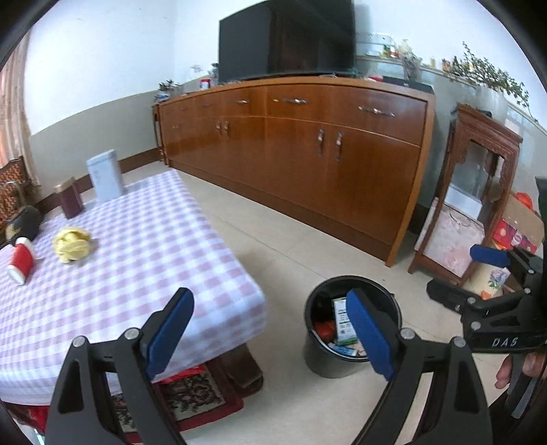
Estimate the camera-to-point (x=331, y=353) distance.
34.4 cm

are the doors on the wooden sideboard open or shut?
all shut

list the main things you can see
Checked table, wooden sideboard, TV, black bin, glass-fronted cabinet, plant, rug

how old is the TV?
can't tell from a photo

